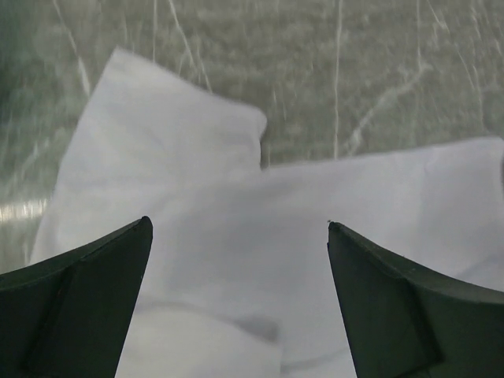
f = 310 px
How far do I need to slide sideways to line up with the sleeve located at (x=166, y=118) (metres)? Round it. 0.08 left
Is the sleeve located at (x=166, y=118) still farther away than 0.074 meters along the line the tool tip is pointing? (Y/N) Y.
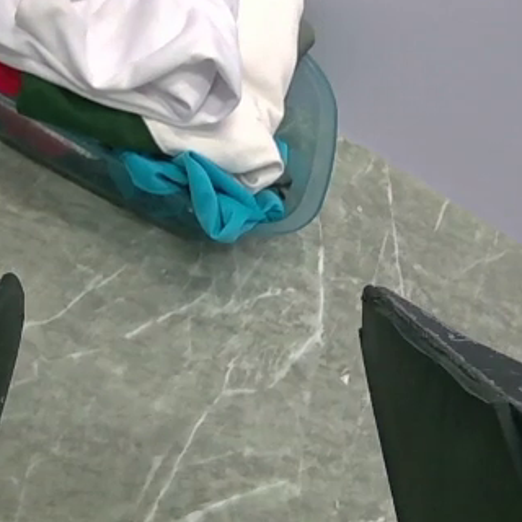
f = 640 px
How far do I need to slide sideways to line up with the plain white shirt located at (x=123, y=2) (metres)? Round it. 0.06 left
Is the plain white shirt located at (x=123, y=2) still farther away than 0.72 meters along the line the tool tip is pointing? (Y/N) N.
